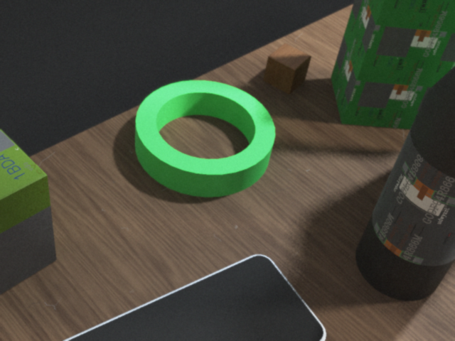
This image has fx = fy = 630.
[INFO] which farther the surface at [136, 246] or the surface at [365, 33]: The surface at [365, 33].
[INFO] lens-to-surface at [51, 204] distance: 44 cm.
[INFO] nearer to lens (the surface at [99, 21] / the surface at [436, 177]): The surface at [436, 177].
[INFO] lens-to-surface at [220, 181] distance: 45 cm.
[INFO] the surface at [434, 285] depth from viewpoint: 41 cm.
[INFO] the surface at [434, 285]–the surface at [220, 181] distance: 16 cm.
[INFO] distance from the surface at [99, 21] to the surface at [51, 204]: 148 cm.
